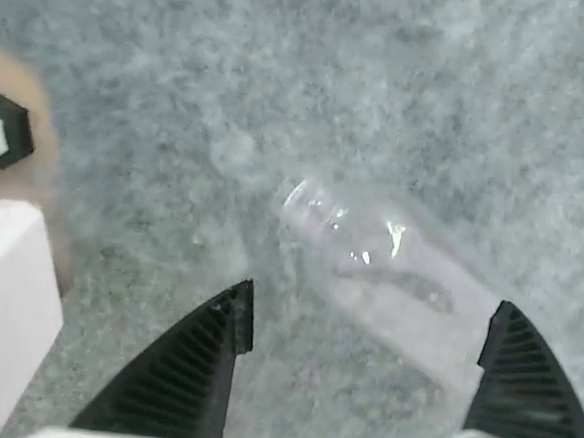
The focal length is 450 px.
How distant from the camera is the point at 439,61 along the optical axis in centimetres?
14.2

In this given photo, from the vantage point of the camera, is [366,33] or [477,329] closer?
[366,33]

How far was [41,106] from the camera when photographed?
0.141 m

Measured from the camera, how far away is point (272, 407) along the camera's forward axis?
19.8 cm

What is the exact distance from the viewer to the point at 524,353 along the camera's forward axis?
0.099 m

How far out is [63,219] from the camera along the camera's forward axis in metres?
0.156

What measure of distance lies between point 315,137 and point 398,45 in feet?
0.124

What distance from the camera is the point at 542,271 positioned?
7.00 inches

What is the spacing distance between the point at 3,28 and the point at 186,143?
5.9 cm

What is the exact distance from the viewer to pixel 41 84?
138mm

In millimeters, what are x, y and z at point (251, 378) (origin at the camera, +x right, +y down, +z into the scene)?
(-17, 67, 191)

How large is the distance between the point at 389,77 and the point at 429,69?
0.013 metres

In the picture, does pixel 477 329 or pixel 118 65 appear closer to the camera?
pixel 118 65

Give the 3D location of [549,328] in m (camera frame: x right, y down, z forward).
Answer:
(0.109, 0.046, 0.190)

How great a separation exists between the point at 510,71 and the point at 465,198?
0.044 m

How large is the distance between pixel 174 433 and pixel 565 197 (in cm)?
15.4

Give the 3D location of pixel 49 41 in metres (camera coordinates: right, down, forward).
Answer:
(-0.070, -0.052, 0.134)

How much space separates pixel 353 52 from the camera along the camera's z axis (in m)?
0.140

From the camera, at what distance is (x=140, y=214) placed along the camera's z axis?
0.157 metres

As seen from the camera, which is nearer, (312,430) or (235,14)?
(235,14)

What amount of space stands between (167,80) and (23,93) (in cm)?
4.3
